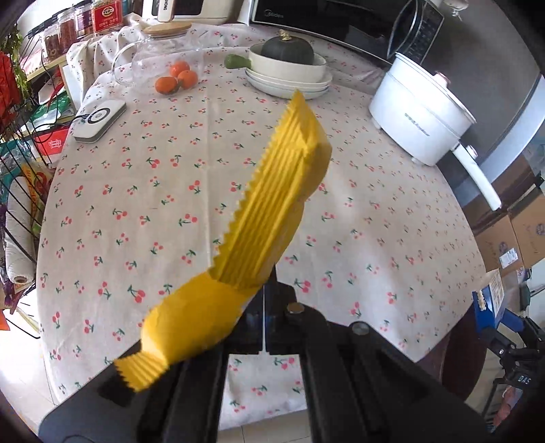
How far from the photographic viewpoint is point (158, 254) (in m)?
0.172

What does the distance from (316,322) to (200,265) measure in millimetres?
131

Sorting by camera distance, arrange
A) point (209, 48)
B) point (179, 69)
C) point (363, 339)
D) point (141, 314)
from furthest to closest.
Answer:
point (209, 48)
point (179, 69)
point (141, 314)
point (363, 339)

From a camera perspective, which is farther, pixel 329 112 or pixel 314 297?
pixel 329 112

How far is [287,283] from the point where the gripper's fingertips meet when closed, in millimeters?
66

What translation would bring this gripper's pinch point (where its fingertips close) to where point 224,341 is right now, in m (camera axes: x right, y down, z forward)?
(-0.014, 0.012, -0.065)

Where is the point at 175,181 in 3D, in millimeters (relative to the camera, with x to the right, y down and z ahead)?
(-96, -37, 214)

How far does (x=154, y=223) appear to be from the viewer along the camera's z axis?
186mm

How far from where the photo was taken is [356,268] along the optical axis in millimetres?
206

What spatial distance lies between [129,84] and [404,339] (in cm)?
59.2

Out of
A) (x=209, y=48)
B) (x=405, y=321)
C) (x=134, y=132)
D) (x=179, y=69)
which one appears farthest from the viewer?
(x=209, y=48)

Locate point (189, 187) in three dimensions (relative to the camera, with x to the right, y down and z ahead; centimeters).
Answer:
(-8.0, -3.0, 21.4)

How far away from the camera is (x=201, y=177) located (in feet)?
0.732

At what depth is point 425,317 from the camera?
0.173m

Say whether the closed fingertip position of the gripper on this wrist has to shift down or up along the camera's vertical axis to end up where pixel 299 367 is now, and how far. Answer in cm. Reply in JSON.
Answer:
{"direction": "down", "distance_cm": 9.9}

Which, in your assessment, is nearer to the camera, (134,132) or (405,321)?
(405,321)

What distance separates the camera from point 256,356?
0.478ft

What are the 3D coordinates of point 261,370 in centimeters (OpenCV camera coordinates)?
(-0.2, 13.0, 14.0)

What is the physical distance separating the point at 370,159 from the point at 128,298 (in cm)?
36.9

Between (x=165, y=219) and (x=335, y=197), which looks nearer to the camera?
(x=165, y=219)

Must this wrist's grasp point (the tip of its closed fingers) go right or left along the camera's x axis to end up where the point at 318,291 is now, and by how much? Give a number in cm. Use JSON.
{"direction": "right", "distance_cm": 5.3}

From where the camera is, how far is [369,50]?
0.337 meters

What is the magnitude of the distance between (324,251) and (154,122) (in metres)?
0.283

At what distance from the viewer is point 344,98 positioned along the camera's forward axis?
0.407 meters

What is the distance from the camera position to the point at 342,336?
0.218ft

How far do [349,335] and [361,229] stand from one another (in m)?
0.180

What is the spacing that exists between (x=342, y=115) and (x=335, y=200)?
0.721 ft
